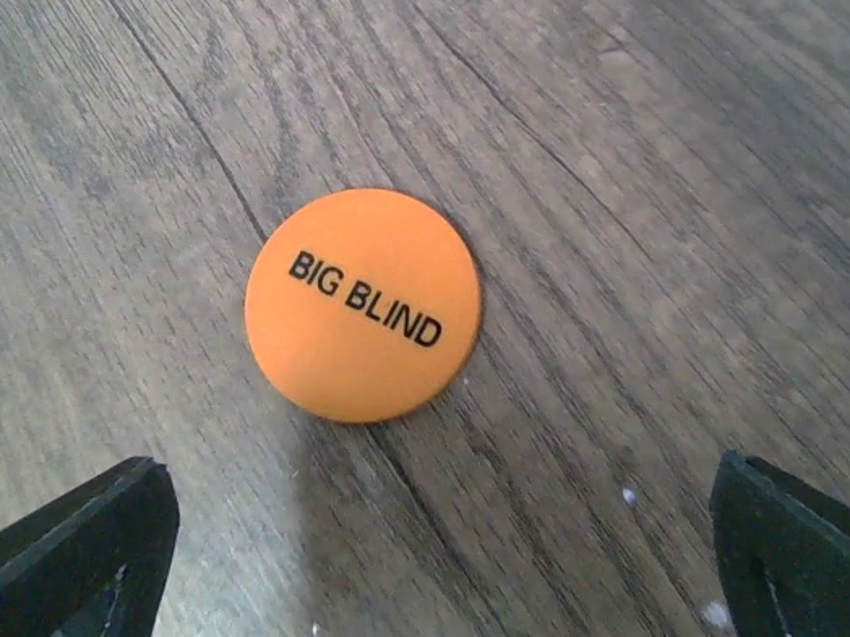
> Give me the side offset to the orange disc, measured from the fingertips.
Left: 0.6 inches
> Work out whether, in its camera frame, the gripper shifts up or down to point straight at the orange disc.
Up
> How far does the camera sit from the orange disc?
5.1 inches
